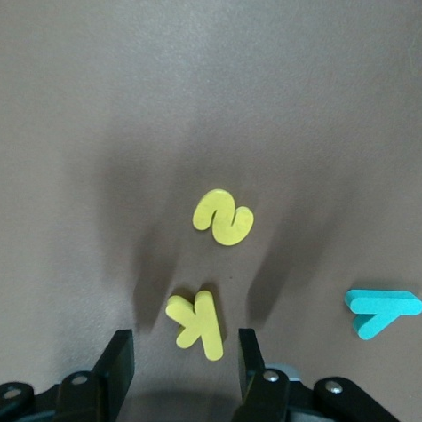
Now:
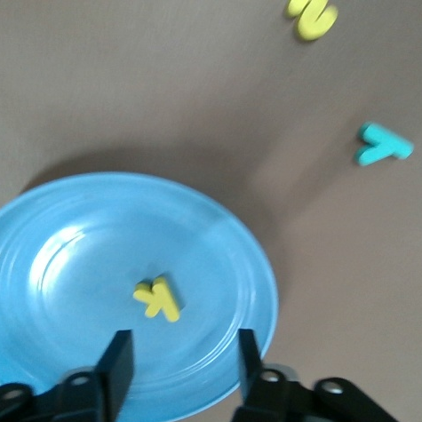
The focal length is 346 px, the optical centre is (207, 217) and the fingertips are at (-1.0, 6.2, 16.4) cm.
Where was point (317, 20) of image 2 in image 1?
[232, 225]
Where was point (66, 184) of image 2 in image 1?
out of view
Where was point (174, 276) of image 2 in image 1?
out of view
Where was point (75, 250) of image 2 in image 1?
out of view
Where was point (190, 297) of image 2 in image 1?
out of view
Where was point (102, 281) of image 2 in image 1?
out of view
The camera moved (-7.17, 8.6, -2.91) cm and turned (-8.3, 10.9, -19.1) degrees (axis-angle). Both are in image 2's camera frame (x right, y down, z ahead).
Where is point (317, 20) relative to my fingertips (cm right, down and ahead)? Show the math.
Same point in image 1: (232, 225)
Lens distortion: small
Corrected for the turn = (232, 225) rotated by (8.3, -10.9, 19.1) degrees = (171, 172)
Parallax in y = 172 - 20 = 152 px
Pixels from centre = 172 - 217 = -45 px
Depth = (focal length · move down - pixels from centre · move ahead) / parallax = (346 · 8.6 - (-45) · (-2.91)) / 152 = (2975.6 - 130.95) / 152 = 2844.65 / 152 = 18.7 cm
Right of the camera ≈ 6.1 cm
Down from the camera ≈ -10.7 cm
From the fingertips = (right, down, depth) - fingertips = (6.1, -10.7, 18.7) - (-1.0, 6.2, 16.4) = (7.1, -16.9, 2.3) cm
Would the fingertips close on that exact spot? no
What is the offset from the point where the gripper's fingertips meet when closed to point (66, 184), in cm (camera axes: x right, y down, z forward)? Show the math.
Same point in image 1: out of view, so can't triangulate
Estimated depth ≈ 18.1 cm
Right of the camera = (x - centre x) · depth / focal length = (66 - 207) · 18.1 / 346 = -7.4 cm
Down from the camera = (y - centre y) · depth / focal length = (184 - 217) · 18.1 / 346 = -1.7 cm
From the fingertips = (right, down, depth) - fingertips = (-7.4, -1.7, 18.1) - (-1.0, 6.2, 16.4) = (-6.4, -7.9, 1.7) cm
Would the fingertips close on that exact spot? no
